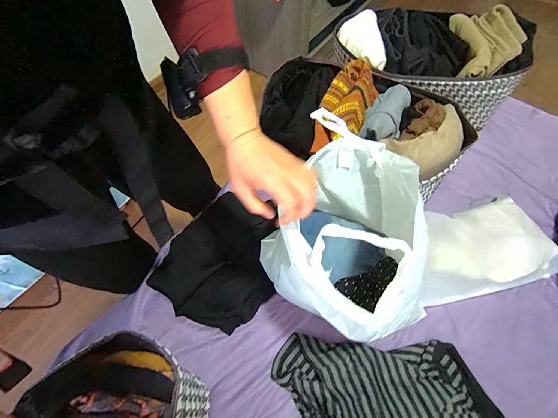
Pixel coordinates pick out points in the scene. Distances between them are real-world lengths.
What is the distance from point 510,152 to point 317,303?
0.77 meters

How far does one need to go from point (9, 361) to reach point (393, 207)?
0.62m

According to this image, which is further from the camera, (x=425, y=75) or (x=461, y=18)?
(x=461, y=18)

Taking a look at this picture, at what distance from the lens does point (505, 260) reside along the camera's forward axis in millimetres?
610

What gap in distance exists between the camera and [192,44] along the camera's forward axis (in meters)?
0.33

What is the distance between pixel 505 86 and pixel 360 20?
0.42 metres

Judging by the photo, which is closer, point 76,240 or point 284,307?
point 76,240

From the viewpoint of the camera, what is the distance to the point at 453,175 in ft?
2.70

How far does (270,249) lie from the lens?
619mm

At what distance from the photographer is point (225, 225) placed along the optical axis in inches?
25.95

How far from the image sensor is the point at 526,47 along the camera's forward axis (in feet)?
2.57

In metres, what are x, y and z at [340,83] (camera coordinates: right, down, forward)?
(0.142, -0.290, 0.687)

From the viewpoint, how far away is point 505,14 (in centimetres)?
75.4

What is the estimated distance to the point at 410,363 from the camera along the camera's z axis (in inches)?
22.76

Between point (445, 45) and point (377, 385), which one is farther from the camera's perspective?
point (445, 45)

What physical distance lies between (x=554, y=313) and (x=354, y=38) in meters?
0.80

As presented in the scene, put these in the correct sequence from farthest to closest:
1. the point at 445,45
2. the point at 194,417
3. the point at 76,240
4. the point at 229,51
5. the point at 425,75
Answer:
the point at 445,45 → the point at 425,75 → the point at 194,417 → the point at 76,240 → the point at 229,51

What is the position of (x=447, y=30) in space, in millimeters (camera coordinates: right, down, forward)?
(470, -500, 833)

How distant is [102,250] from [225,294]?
268 mm

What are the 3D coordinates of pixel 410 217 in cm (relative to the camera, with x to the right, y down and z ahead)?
(24.7, 1.5, 55.9)

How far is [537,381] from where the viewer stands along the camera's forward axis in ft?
1.89

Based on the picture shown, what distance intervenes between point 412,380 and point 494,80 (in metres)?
0.72

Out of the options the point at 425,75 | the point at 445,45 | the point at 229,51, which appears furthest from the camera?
the point at 445,45
